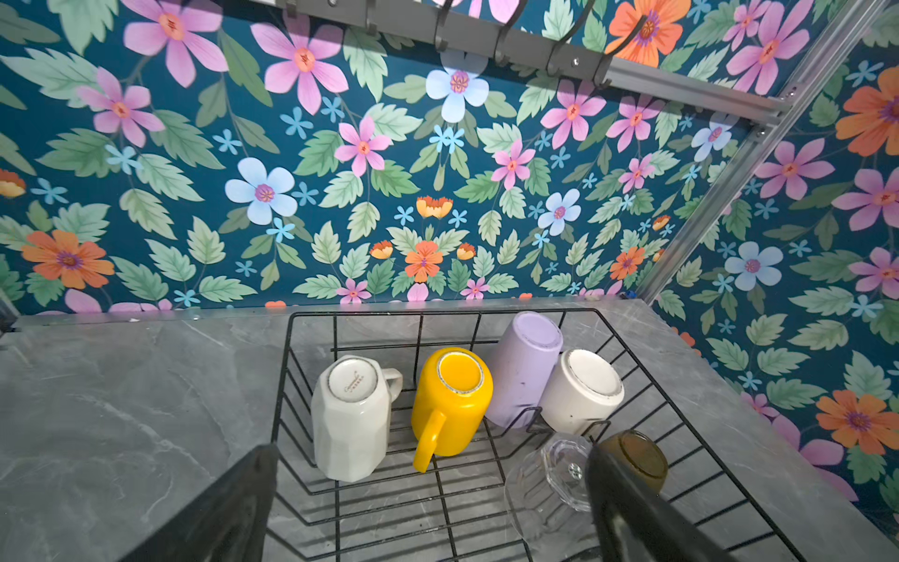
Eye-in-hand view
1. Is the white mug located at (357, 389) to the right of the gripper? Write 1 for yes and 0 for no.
0
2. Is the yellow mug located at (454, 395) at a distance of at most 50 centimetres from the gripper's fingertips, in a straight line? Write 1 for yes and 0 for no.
1
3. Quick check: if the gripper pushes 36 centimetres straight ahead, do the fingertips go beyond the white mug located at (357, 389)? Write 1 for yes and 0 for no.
1
